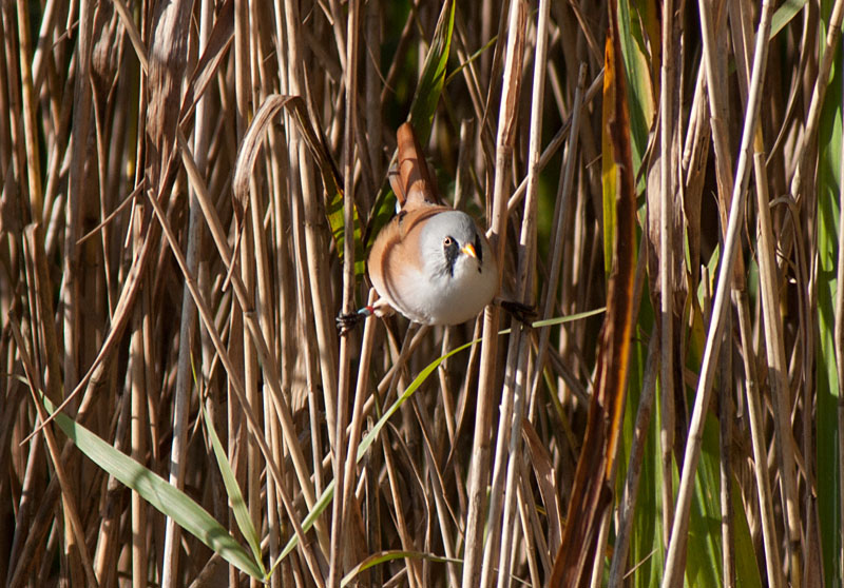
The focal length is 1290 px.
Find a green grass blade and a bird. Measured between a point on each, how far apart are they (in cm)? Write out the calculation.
Green grass blade: pixel (159, 494), depth ≈ 59.7 cm
Bird: pixel (428, 251), depth ≈ 63.4 cm
Offset across the image ≈ 16.9 cm
Depth offset = 63.4 - 59.7 = 3.7 cm
Distance = √(offset across the image² + depth offset²) = √(16.9² + 3.7²) = 17.3 cm
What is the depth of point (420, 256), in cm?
64.0
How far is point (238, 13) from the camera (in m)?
0.594
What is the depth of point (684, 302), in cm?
57.2
